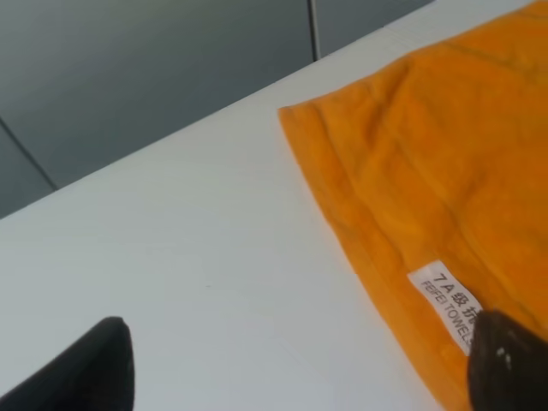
85cm — is the spot at pixel (213,296) closer than that to the camera? Yes or no?
Yes.
The orange towel at (428,153) is less than 100cm from camera, true? Yes or no?
Yes.
Does the bare table at (196,257) fall at a range of less than 30cm from the camera? Yes or no?
No.
depth check: the spot at pixel (147,140) vs the spot at pixel (68,313), which is farther
spot at pixel (147,140)
When you look at this picture and think about how far things are from the camera, which would you say is nearer, the spot at pixel (172,158) or the spot at pixel (295,309)?
spot at pixel (295,309)
Is the spot at pixel (524,282) in excess of 50cm from the lens? Yes or no?
No.
